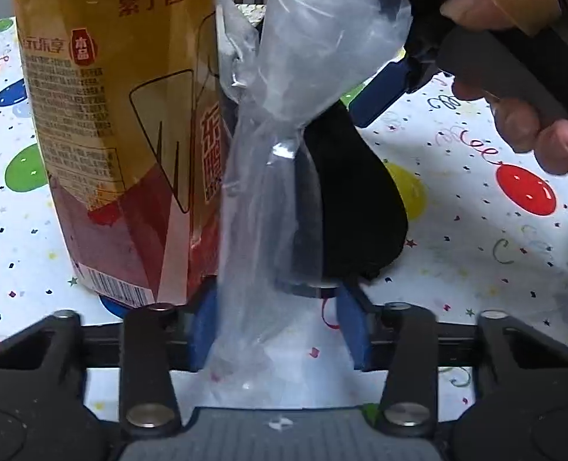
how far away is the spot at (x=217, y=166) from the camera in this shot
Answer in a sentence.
The spot at (x=217, y=166) sits 5.9 inches from the camera.
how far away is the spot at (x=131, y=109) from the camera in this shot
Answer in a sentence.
The spot at (x=131, y=109) sits 4.4 inches from the camera.
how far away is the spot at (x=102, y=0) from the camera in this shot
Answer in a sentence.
The spot at (x=102, y=0) sits 3.5 inches from the camera.
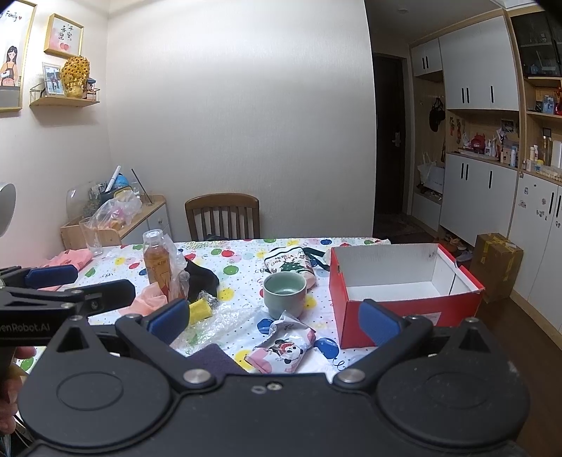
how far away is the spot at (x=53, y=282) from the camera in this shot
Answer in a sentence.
The spot at (x=53, y=282) sits 6.7 inches from the camera.
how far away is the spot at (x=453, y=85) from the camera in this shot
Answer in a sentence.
The spot at (x=453, y=85) sits 68.2 inches from the camera.
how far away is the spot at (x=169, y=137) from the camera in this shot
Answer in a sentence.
The spot at (x=169, y=137) sits 52.2 inches from the camera.
